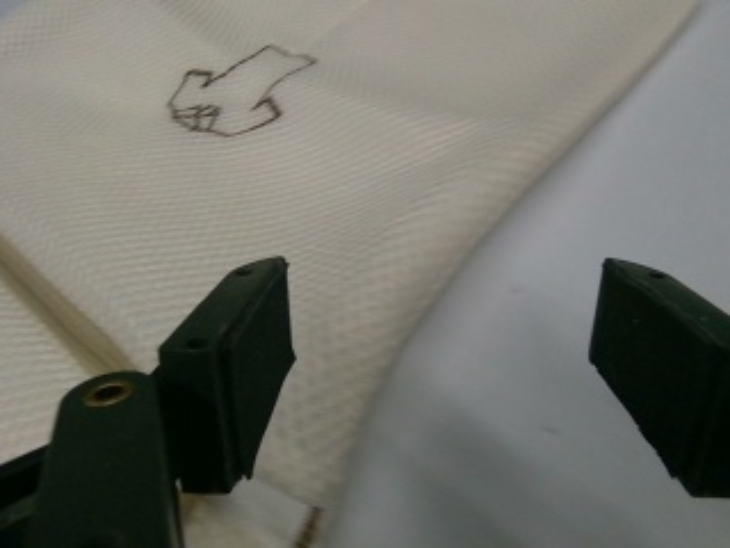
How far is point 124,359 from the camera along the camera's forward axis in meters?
0.14

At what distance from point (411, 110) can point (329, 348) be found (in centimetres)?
11.9

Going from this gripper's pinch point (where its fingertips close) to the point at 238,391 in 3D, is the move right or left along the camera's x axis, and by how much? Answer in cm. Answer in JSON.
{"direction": "left", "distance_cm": 3.5}

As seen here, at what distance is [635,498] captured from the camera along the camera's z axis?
0.372 feet

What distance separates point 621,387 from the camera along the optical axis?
0.09 metres

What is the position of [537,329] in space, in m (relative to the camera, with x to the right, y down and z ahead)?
(0.050, 0.016, 0.141)

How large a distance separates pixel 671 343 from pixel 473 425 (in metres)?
0.06

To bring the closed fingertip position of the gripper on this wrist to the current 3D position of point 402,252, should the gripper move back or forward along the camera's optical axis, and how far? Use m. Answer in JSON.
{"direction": "forward", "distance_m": 0.026}

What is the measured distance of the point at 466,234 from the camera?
0.507ft

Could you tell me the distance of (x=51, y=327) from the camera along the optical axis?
16.1cm

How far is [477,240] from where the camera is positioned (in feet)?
0.52

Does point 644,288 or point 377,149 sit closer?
point 644,288

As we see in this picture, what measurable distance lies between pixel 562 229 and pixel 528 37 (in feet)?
0.36

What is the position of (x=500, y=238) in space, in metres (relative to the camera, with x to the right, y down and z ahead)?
(0.045, -0.012, 0.160)

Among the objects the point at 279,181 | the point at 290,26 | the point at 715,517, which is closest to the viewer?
the point at 715,517

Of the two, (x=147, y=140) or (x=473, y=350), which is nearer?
(x=473, y=350)

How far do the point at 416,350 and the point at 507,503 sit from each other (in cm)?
4.5

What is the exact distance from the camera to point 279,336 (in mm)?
93

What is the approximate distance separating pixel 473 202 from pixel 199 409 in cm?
11.5

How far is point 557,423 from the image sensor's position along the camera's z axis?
0.13 m

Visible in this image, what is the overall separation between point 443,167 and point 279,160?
65mm

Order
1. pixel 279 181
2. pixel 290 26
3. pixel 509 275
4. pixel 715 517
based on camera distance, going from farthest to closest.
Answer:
pixel 290 26 > pixel 279 181 > pixel 509 275 > pixel 715 517

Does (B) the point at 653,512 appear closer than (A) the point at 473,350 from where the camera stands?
Yes

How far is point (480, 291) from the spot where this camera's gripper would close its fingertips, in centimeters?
4.3

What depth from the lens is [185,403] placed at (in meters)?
0.07

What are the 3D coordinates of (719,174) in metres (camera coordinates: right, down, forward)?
(0.123, -0.035, 0.163)

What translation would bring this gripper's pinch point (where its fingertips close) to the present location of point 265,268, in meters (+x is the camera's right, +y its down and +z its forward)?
(-0.034, -0.007, -0.020)
